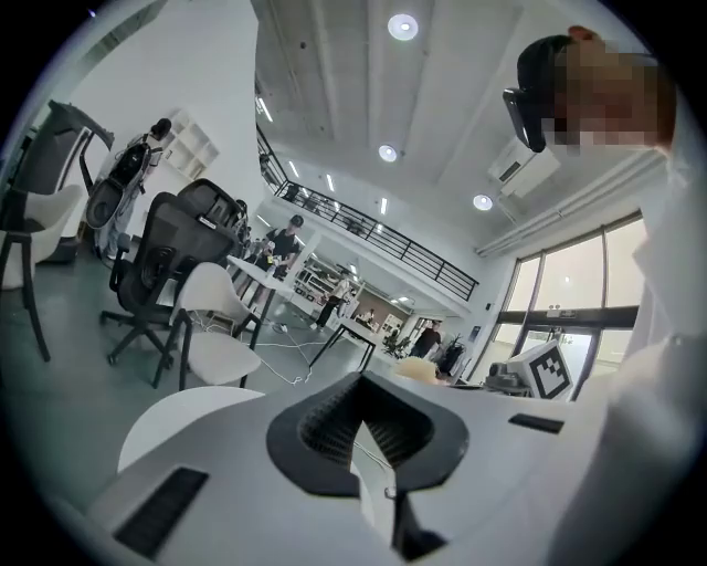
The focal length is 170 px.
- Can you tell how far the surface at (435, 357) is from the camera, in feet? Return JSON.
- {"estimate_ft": 13.2}
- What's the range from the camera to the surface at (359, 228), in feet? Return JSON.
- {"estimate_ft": 16.2}
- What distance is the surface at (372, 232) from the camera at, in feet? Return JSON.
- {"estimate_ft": 16.0}
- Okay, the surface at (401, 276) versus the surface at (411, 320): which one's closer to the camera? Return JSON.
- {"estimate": "surface at (401, 276)"}
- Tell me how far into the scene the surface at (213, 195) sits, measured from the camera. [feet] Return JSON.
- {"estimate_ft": 1.9}
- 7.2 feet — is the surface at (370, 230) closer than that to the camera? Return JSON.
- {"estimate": false}
